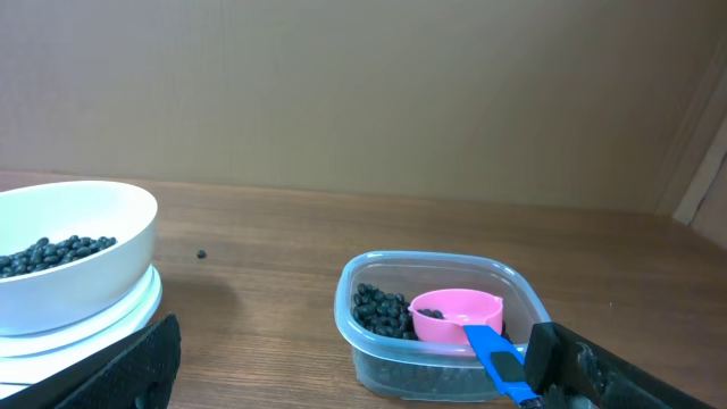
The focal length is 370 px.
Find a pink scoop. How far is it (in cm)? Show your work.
Location: (470, 307)
Edges: (412, 316), (501, 316)
Apparent size = 501 - 412 = 89 px
Physical size: about 7.2 cm
Distance = focal length * physical size / apparent size = 370 * 7.2 / 89 = 29.9 cm
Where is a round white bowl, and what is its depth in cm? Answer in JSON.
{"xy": [57, 295], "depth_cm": 25.1}
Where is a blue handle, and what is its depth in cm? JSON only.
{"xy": [491, 345], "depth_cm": 23.0}
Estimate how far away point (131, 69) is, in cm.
56.3
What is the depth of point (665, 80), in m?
0.552
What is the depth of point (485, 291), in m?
0.339
